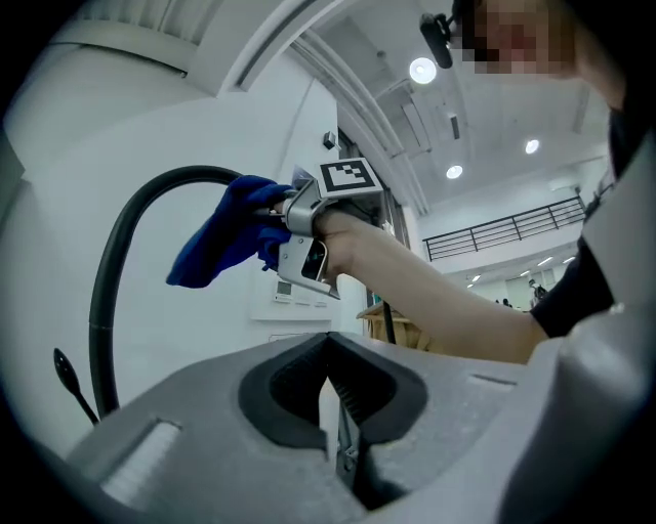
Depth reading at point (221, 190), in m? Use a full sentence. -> The depth of point (221, 190) is 0.51 metres.
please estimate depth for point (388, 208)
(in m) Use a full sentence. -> The estimated depth of point (388, 208) from the camera is 3.71 metres.
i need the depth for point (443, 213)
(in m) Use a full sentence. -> From where the picture was taken, point (443, 213) is about 4.44 metres away.
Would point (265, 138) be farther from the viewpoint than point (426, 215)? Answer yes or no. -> No.
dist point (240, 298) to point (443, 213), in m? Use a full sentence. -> Between point (240, 298) and point (443, 213), the distance is 6.05 metres.
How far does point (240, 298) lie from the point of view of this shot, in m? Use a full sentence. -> From the viewpoint of this photo, point (240, 298) is 0.51 metres away.
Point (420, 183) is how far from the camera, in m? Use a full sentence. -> Seen from the camera, point (420, 183) lies at a depth of 4.35 metres.
